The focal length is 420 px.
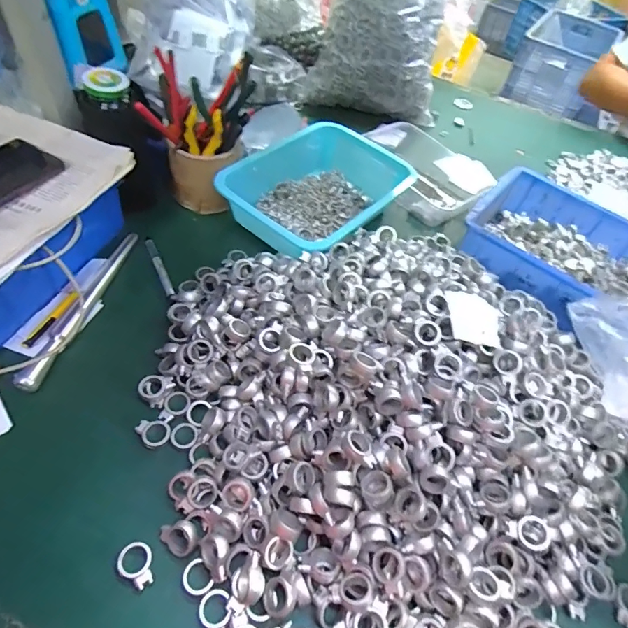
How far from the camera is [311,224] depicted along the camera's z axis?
2.040 ft

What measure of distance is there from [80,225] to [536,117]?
99.0 cm

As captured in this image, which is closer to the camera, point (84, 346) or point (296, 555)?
point (296, 555)

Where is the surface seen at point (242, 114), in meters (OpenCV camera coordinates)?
(-0.095, -0.263, 0.559)

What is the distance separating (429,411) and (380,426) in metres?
0.049

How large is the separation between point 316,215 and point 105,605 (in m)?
0.510

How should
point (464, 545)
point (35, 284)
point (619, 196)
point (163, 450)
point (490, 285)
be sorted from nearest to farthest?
point (464, 545) < point (163, 450) < point (35, 284) < point (490, 285) < point (619, 196)

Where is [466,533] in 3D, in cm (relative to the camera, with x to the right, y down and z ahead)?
(12.6, 18.3, 35.2)

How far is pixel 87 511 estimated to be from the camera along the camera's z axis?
37.5cm

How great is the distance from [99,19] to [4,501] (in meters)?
2.059

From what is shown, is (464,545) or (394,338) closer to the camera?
(464,545)

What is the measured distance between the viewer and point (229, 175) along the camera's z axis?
57.6 cm

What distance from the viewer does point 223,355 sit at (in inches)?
18.22

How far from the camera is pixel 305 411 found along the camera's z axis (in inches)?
15.72

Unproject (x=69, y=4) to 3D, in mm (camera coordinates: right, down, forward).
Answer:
(-905, -1146, 1571)

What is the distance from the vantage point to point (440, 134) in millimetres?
845

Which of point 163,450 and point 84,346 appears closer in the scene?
point 163,450

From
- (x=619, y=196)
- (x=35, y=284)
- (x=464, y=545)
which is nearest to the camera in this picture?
(x=464, y=545)

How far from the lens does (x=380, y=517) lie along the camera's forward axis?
0.363 metres

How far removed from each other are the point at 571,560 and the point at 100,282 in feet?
1.884

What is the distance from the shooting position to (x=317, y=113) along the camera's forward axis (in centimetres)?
86.9

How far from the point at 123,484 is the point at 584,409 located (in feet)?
1.512

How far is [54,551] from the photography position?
354 mm
